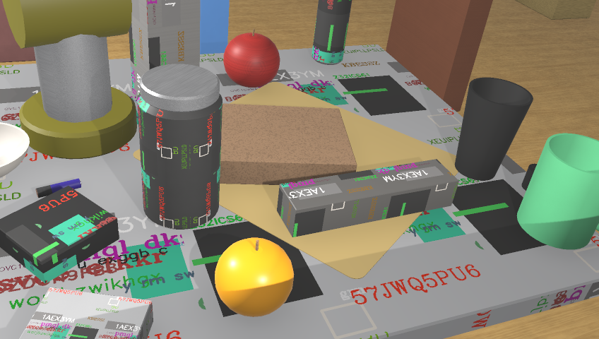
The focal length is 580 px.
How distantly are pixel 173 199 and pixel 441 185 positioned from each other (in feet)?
0.959

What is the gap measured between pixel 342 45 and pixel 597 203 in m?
0.490

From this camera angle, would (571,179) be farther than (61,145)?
No

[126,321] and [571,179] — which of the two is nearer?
[126,321]

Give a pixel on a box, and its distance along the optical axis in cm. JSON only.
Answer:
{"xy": [57, 233], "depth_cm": 52.8}

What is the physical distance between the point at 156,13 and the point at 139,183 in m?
0.212

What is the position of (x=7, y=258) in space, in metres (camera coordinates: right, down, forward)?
(-0.269, 0.082, 0.534)

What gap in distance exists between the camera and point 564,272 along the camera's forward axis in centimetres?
59.9

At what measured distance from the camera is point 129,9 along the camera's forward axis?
2.048 feet

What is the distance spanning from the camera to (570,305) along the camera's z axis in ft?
4.710

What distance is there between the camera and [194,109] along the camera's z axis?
1.685 feet

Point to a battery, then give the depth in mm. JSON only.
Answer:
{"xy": [56, 186], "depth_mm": 612}

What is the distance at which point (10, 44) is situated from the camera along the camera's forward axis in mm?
2149

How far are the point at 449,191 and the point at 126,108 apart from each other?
0.399m

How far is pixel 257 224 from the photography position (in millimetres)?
610

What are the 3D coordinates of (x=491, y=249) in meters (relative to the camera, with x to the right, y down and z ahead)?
(0.205, 0.085, 0.617)

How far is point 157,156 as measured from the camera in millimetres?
536

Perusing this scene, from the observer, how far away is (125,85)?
832 millimetres

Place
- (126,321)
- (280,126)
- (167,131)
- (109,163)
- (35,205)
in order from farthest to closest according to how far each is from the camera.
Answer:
(280,126) > (109,163) > (35,205) > (167,131) > (126,321)

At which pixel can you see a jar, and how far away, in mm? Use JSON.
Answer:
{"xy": [180, 145], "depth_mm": 526}
